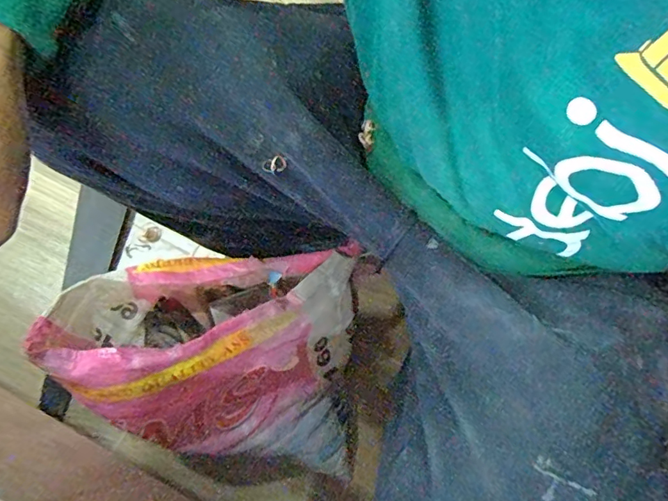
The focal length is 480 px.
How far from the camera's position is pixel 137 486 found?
627 millimetres

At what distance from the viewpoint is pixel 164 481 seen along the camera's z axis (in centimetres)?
63.9

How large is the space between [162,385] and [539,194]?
0.372 m

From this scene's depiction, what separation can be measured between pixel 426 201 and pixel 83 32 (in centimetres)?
26.7

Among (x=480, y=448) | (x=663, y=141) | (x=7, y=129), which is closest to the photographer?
(x=663, y=141)

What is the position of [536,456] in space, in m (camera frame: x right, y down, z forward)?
(0.116, 0.118, 0.271)

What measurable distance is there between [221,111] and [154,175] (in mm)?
73

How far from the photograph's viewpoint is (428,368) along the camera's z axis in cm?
34.1

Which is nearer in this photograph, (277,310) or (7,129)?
(7,129)

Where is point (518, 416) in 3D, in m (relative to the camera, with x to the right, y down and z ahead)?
(0.113, 0.102, 0.291)

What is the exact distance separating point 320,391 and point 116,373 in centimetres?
25.5

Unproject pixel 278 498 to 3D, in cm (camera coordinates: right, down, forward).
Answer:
(-7.4, 33.1, 63.6)

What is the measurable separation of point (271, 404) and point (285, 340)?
0.315 ft

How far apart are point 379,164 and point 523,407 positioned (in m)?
0.216

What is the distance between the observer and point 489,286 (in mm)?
362

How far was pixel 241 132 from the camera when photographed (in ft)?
1.268

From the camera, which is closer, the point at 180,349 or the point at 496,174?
the point at 496,174

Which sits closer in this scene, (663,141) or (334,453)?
(663,141)

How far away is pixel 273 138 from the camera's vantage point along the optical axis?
0.396 meters

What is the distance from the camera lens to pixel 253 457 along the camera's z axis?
56.7cm

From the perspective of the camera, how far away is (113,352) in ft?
1.435

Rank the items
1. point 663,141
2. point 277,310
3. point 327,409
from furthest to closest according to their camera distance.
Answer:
point 327,409
point 277,310
point 663,141

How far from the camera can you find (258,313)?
19.91 inches
